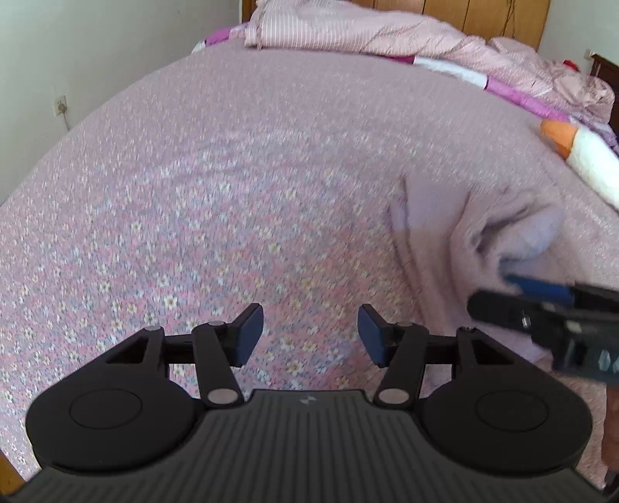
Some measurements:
Give an estimate of the distance between the spot at x=238, y=195 and the spot at x=179, y=148. (in inches) Roughly is fine. Digits only. -> 6
Which object lies further away from the lens, the spot at x=238, y=195 or the spot at x=179, y=148? -> spot at x=179, y=148
Report the depth value at the spot at x=106, y=98. (in inches) Roughly is fine. Digits only. -> 57
Find the distance between the spot at x=257, y=270 and the camera. (in inches) Roughly is fine. Digits only. -> 10
